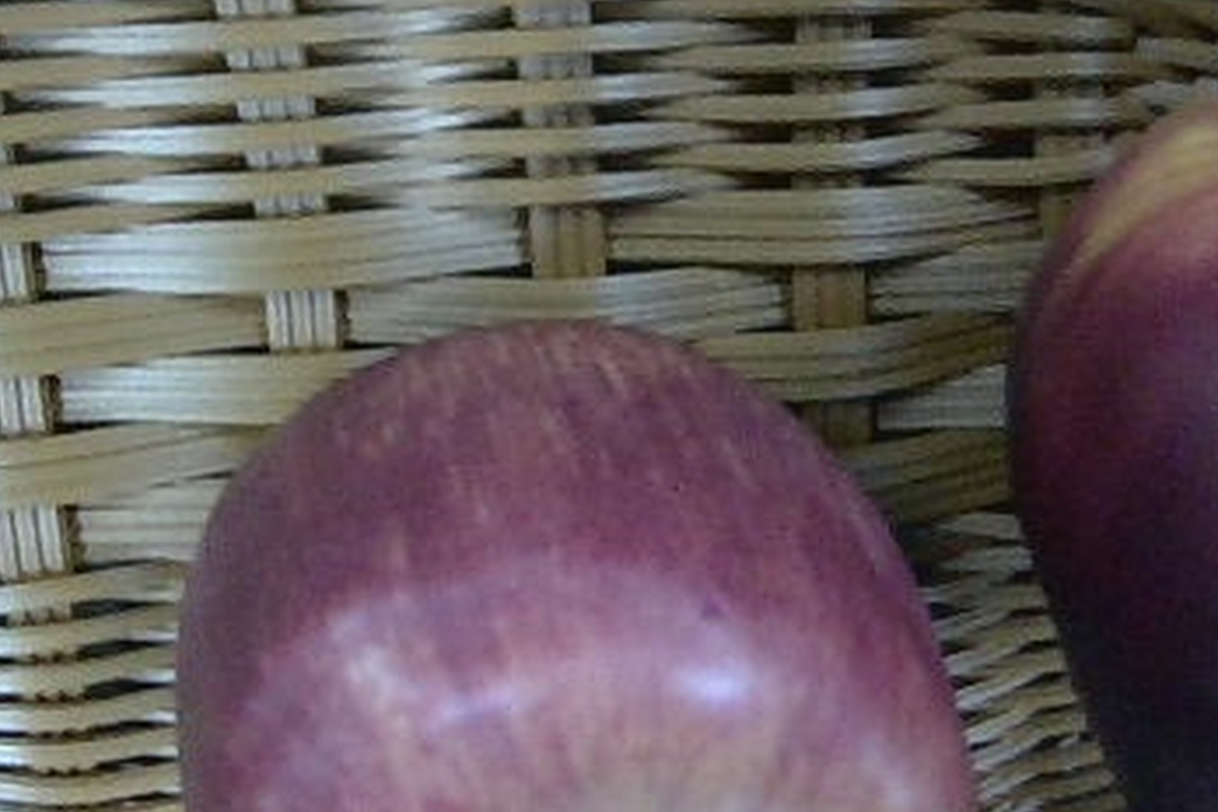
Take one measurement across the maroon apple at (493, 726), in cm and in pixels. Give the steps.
True size: about 6.9 cm
Opposite edges: (180, 726), (960, 726)
Apparent size = 960 - 180 = 780 px
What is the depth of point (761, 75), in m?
0.186
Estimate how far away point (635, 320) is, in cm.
19.1
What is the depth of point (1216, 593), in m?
0.136
